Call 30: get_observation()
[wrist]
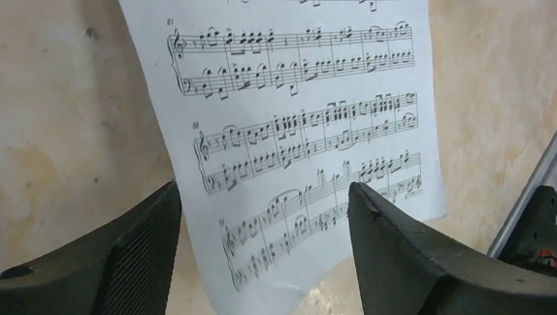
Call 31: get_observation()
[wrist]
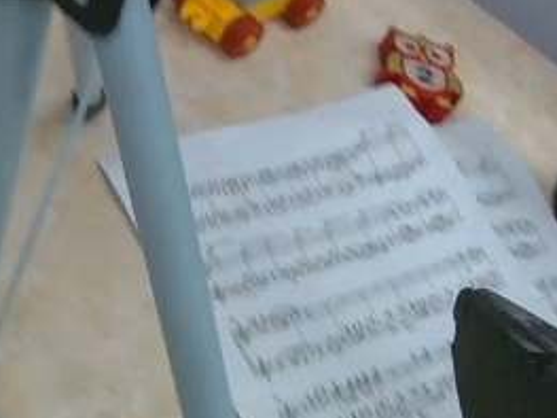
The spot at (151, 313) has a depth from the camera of 0.44 meters.
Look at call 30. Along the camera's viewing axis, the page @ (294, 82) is 0.22 meters out.
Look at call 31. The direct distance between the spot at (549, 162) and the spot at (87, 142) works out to 0.31 meters.
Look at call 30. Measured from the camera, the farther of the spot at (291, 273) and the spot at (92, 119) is the spot at (291, 273).
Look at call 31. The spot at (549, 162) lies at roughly 0.63 meters from the camera.
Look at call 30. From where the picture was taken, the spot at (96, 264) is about 0.08 meters away.
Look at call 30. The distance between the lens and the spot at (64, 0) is 0.16 meters.
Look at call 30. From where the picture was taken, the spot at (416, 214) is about 0.29 meters away.
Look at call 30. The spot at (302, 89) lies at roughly 0.22 meters from the camera.
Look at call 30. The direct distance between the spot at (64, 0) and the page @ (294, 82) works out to 0.11 meters.
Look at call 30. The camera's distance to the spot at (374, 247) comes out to 0.12 meters.
